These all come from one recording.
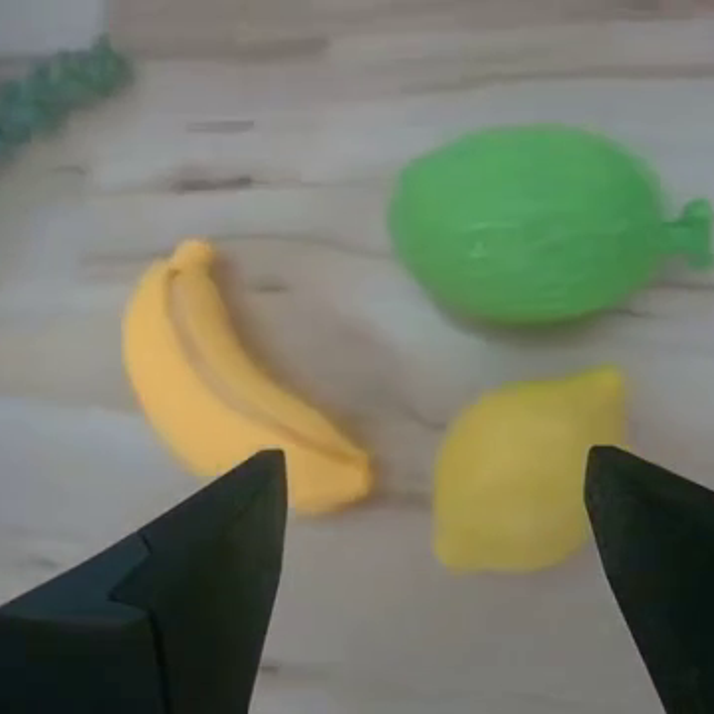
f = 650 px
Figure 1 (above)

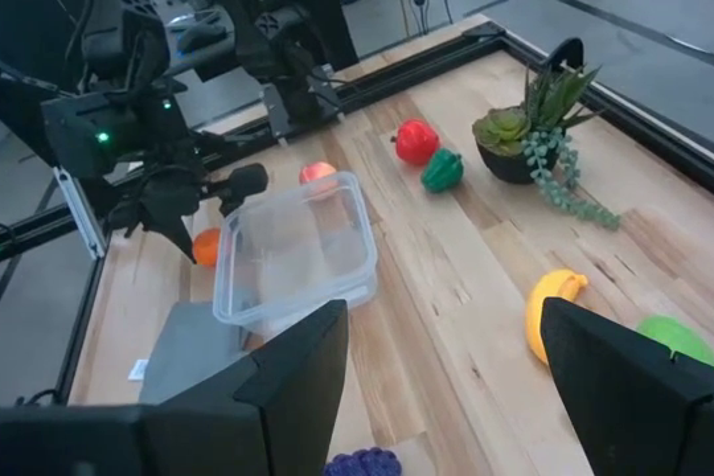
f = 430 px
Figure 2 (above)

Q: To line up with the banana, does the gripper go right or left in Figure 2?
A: Right.
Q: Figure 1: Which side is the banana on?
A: Left.
